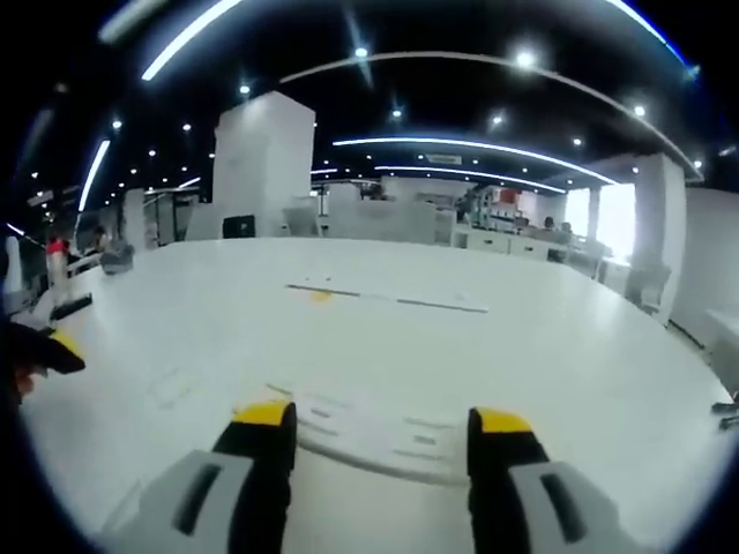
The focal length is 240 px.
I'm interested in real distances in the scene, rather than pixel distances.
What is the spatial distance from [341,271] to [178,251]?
81.7 centimetres

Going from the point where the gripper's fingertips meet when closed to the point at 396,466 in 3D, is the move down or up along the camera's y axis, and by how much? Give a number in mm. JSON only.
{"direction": "down", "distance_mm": 29}

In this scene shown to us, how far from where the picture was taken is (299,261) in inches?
19.58

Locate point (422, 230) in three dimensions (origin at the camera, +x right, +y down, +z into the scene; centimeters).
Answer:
(19.2, -27.2, 100.2)

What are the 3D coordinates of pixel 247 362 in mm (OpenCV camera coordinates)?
(-103, 55, 168)

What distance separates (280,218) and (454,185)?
3.988m

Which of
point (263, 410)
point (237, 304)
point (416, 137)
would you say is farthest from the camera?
point (416, 137)

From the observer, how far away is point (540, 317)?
0.257 metres

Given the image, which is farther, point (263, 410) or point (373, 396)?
point (373, 396)

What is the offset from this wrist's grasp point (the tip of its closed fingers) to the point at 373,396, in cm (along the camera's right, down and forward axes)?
(-1.4, 1.1, 1.9)

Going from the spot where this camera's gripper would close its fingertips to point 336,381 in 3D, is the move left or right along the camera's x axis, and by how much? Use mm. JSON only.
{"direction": "left", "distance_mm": 39}

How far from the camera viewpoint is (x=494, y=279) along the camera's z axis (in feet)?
1.349

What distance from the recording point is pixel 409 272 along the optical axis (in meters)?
0.430

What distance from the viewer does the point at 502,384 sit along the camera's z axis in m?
0.151

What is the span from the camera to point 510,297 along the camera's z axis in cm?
32.8

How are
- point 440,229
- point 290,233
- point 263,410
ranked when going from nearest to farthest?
point 263,410 → point 440,229 → point 290,233

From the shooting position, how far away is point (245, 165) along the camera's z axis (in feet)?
6.650

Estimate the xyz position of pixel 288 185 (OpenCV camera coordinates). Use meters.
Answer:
(-0.985, -1.205, 2.373)

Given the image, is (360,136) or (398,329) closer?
(398,329)

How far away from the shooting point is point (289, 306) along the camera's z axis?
0.906ft

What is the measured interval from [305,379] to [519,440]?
137mm

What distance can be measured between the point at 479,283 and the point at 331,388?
0.320m

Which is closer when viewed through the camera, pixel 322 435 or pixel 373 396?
pixel 322 435

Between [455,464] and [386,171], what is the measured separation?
213.39 inches

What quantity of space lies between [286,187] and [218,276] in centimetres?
238.6

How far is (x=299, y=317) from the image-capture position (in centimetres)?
24.8

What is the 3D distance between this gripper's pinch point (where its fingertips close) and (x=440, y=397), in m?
0.036
